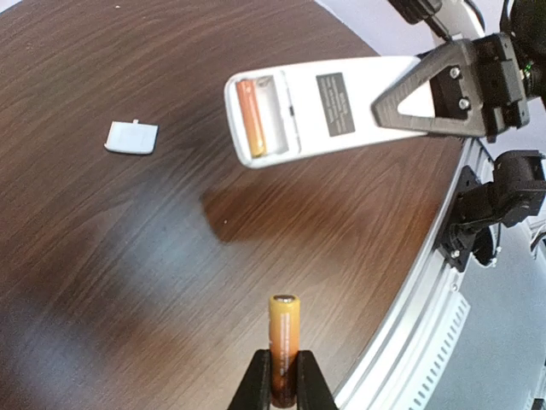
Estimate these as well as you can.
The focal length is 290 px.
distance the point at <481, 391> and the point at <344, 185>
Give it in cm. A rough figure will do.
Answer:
39cm.
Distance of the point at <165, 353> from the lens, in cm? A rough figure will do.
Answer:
21cm.
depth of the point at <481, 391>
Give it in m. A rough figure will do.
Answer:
0.31m.
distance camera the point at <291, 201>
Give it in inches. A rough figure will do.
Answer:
12in.
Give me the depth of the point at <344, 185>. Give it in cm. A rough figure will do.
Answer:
32cm.
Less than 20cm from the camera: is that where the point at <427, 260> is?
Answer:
No.
